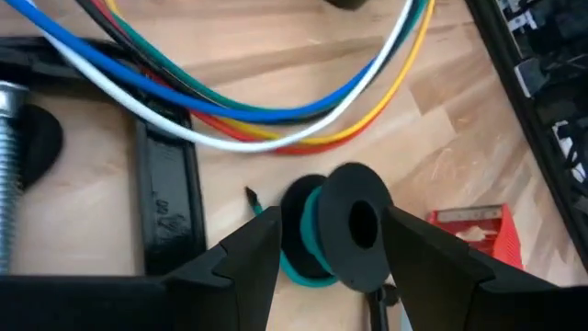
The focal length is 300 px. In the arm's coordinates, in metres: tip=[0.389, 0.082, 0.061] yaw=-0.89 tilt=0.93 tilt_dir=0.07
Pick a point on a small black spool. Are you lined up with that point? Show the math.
Small black spool: pixel (340, 229)
Going straight down, the gripper lands at: (245, 239)
Error right in the picture ≈ 0.034 m
Error up in the picture ≈ 0.004 m
Picture right, in the arm's axes = (cos(yaw), sin(yaw)) = (cos(-0.89), sin(-0.89)) = (0.629, -0.777)
Picture up, in the arm's axes = (-sin(yaw), cos(yaw)) = (0.777, 0.629)
Move = error right · picture right + error up · picture up = 0.034 · (0.629, -0.777) + 0.004 · (0.777, 0.629) = (0.024, -0.024) m
Goal = tip + move = (0.389, 0.082) + (0.024, -0.024) = (0.413, 0.058) m
Length of the move = √(0.024² + (-0.024)²) = 0.034 m
Lined up (within 0.02 m)? 0.034 ≥ 0.02, so no
